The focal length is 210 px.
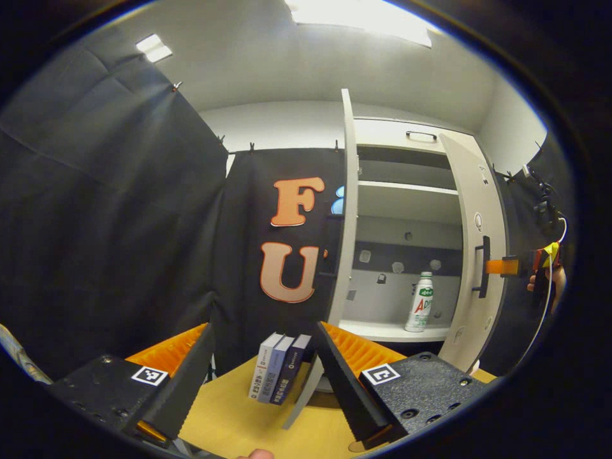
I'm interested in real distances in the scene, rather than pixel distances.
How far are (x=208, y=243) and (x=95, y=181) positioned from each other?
0.665 m

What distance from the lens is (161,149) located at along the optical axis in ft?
1.903

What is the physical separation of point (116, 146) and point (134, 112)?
0.174 m

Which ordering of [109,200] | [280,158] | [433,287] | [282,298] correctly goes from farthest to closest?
1. [280,158]
2. [282,298]
3. [433,287]
4. [109,200]

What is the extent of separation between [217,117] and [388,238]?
2.660 meters

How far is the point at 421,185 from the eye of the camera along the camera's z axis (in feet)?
2.494

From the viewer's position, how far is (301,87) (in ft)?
6.057

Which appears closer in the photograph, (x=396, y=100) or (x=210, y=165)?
(x=210, y=165)

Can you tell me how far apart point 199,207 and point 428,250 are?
3.426ft

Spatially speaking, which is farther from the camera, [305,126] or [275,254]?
[305,126]

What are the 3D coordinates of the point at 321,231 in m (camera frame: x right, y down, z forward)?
(0.079, 0.012, 1.014)

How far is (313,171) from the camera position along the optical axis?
1.134 meters

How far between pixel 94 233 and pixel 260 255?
31.20 inches

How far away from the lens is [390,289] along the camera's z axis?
703 millimetres

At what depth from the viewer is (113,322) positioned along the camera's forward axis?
1.111ft

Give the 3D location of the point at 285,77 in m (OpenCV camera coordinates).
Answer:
(-0.111, -1.956, 1.696)

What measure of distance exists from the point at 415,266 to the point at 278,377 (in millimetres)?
644

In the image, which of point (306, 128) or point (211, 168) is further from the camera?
point (306, 128)

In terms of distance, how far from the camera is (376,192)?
0.599 metres

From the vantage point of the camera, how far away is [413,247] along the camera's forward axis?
28.66 inches

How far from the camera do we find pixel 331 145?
3.967 ft

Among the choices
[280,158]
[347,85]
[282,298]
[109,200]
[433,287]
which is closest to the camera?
[109,200]

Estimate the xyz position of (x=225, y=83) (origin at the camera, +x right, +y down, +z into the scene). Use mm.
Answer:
(-865, -2099, 1784)
